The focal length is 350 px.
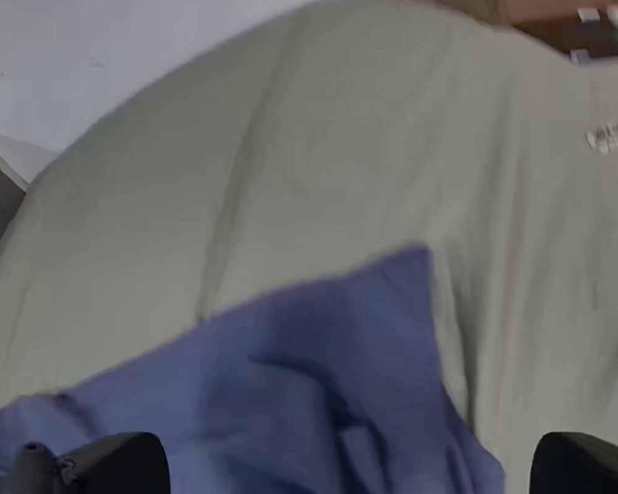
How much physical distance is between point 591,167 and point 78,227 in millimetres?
777

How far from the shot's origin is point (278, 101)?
20.50 inches

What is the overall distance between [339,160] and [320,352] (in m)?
0.213

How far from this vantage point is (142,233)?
0.451 m

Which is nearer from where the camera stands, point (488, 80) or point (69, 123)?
point (488, 80)

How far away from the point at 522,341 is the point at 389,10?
2.449 ft

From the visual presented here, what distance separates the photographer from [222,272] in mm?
338

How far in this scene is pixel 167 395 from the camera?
0.910 feet

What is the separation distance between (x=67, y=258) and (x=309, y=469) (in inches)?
21.93

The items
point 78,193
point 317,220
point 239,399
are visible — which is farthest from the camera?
point 78,193

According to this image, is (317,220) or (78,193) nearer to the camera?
(317,220)

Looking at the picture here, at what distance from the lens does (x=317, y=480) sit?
0.191m

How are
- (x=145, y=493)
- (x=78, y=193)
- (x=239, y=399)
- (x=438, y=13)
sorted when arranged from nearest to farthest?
1. (x=145, y=493)
2. (x=239, y=399)
3. (x=438, y=13)
4. (x=78, y=193)

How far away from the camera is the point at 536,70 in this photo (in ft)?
1.177

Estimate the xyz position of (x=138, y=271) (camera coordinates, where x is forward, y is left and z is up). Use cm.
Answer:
(40.1, 21.2, -2.7)

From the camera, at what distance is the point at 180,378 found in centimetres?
28.2

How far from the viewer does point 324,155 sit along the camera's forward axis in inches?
15.28

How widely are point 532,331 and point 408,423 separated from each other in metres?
0.106

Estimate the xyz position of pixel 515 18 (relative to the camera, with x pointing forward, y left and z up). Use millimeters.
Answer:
(450, -340, 407)

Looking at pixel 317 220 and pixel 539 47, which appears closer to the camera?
pixel 317 220

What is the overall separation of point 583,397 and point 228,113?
60.8 centimetres

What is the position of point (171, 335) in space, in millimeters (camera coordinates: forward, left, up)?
(317, 135, -83)

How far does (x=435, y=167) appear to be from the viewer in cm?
31.5
